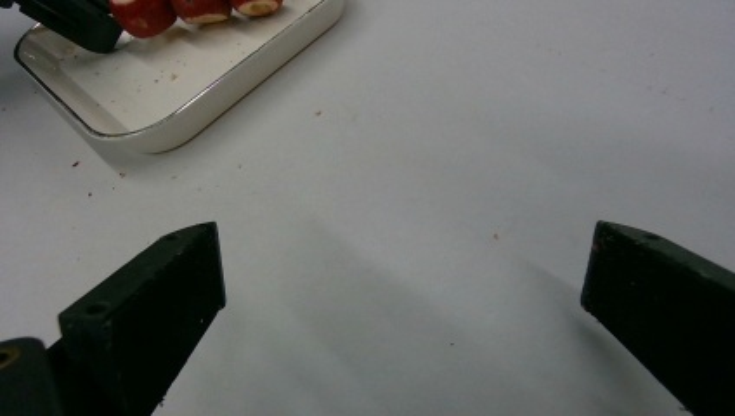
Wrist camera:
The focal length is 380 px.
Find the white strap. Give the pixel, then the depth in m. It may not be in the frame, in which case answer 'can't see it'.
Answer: can't see it
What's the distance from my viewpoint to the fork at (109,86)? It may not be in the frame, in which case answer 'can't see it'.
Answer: can't see it
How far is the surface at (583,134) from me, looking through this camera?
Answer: Depth: 0.134 metres.
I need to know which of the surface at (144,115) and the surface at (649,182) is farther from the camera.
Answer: The surface at (144,115), I'd say.
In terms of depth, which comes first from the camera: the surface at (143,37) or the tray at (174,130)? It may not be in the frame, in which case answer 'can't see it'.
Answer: The tray at (174,130) is closer to the camera.
